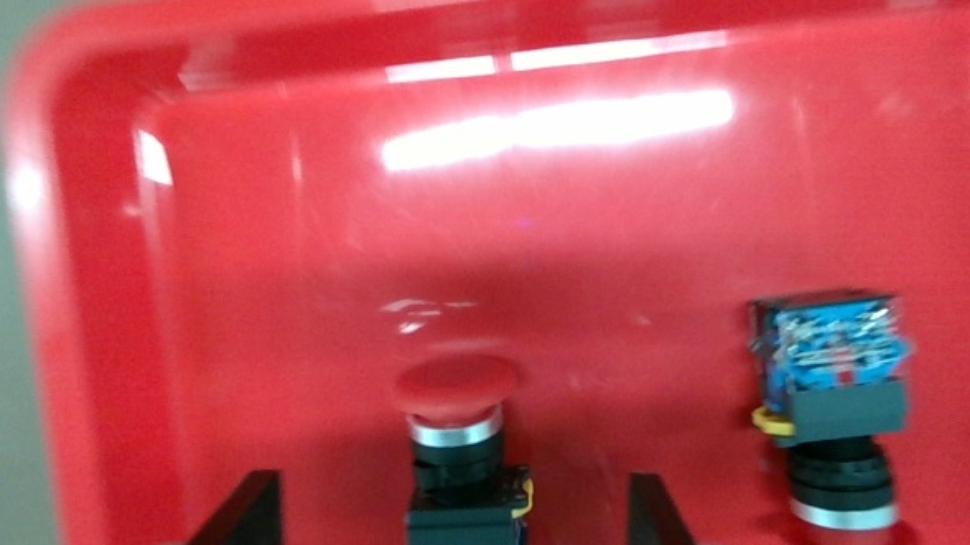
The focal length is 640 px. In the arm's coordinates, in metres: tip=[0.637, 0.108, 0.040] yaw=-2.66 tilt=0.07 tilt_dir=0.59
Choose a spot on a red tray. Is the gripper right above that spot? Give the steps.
Red tray: pixel (94, 343)
Going straight down, the gripper lands at: (465, 456)
Error right in the image ~ -0.117 m
Error up in the image ~ 0.032 m
Image right, in the arm's axes = (cos(yaw), sin(yaw)) = (cos(-2.66), sin(-2.66)) = (-0.886, -0.463)
Image up, in the arm's axes = (-sin(yaw), cos(yaw)) = (0.463, -0.886)
Move = error right * image right + error up * image up = -0.117 * (-0.886, -0.463) + 0.032 * (0.463, -0.886) = (0.118, 0.026) m
Goal = tip + move = (0.637, 0.108) + (0.118, 0.026) = (0.755, 0.134) m
Length of the move = sqrt(0.118**2 + 0.026**2) = 0.121 m
Lined up (within 0.02 m)? 0.121 >= 0.02, so no
